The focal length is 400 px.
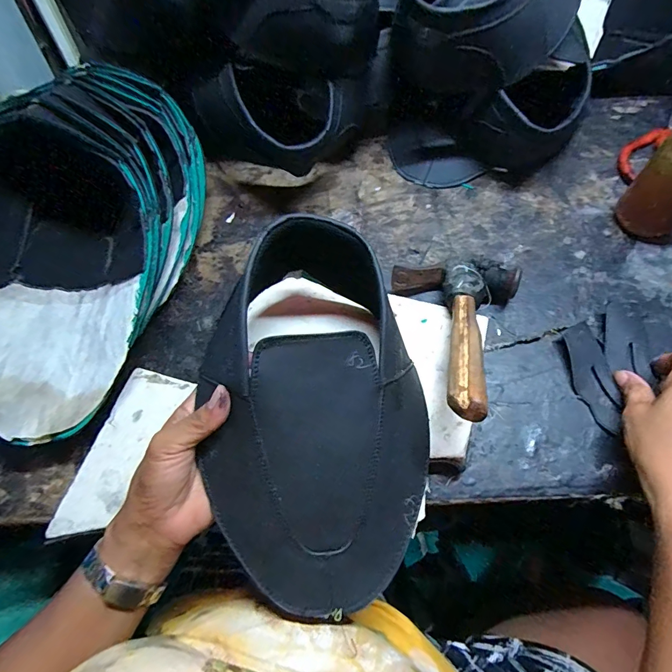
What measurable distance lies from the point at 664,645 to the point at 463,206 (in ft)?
1.311

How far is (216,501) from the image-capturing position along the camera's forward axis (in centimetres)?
28.5

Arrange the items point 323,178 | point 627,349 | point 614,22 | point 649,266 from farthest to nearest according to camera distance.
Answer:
point 614,22, point 323,178, point 649,266, point 627,349

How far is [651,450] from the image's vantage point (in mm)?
273

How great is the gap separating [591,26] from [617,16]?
1.39 inches

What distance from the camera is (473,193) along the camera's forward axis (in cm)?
46.1

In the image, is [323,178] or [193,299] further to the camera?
[323,178]

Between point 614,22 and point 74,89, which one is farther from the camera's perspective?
point 614,22

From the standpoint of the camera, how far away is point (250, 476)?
27.7 centimetres

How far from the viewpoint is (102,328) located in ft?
1.136

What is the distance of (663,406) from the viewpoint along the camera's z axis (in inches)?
11.13

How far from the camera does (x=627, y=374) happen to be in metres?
0.340

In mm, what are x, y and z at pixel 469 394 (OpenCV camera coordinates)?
(87, 38, 264)

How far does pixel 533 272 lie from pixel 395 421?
234 mm

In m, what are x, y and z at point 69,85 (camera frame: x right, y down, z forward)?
(-0.247, -0.233, 0.372)

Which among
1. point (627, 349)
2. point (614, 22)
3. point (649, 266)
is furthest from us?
point (614, 22)

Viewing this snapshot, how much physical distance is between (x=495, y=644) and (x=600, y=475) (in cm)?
27.7

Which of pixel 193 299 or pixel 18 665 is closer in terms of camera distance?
pixel 18 665

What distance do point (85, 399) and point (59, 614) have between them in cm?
15.0

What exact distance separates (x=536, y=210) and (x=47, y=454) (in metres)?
0.544

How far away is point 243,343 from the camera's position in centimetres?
27.4

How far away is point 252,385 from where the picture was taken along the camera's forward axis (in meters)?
0.269

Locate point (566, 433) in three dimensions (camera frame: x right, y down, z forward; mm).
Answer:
(195, 83, 341)
